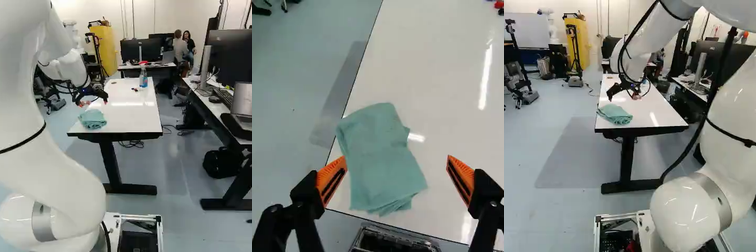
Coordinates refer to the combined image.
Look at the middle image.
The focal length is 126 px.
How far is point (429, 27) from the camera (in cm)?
39.7
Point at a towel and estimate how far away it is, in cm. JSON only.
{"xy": [380, 162], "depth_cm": 25.6}
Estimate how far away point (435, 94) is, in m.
0.343
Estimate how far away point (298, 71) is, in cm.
121.9
